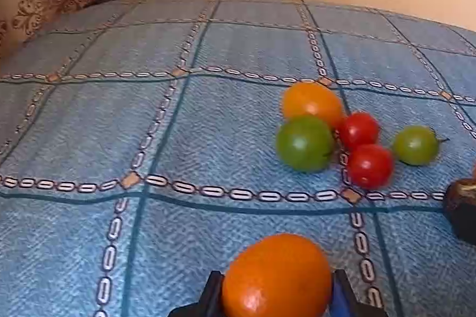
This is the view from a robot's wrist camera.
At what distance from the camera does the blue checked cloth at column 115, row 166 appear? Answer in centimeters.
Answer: 18 centimeters.
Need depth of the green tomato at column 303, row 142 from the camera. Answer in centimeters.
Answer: 18 centimeters.
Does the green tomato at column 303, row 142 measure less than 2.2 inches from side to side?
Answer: Yes.
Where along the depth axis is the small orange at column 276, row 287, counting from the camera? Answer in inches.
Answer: 4 inches.
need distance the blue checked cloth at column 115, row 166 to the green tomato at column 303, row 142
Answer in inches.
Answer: 4 inches.
